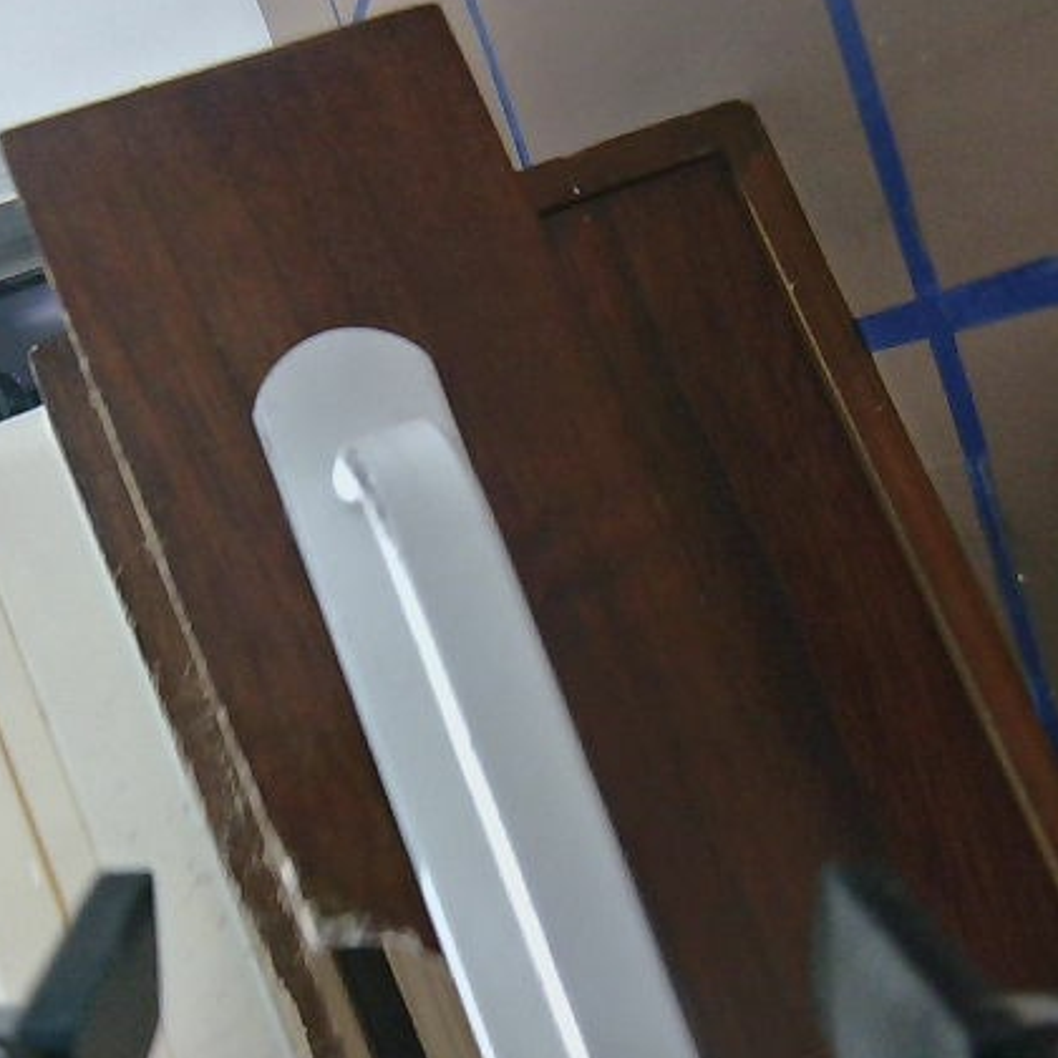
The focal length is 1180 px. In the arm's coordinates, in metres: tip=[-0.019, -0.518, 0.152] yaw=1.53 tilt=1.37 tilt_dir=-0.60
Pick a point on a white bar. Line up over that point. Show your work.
White bar: at (583, 1034)
Going straight down, the gripper lands at: (492, 872)
Gap right in the image ≈ 0.024 m
Gap up in the image ≈ 0.006 m (as if seen from straight overhead; perspective puts the point's pixel below the landing spot)
Image right, in the arm's axes = (cos(yaw), sin(yaw)) = (cos(1.53), sin(1.53)) = (0.041, 0.999)
Image up, in the arm's axes = (-sin(yaw), cos(yaw)) = (-0.999, 0.041)
Move = gap right × image right + gap up × image up = 0.024 × (0.041, 0.999) + 0.006 × (-0.999, 0.041) = (-0.005, 0.024) m
Target = tip + move = (-0.019, -0.518) + (-0.005, 0.024) = (-0.024, -0.494) m
Length of the move = √((-0.005)² + 0.024²) = 0.025 m
Lined up to begin with (within 0.02 m)? 0.025 ≥ 0.02, so no
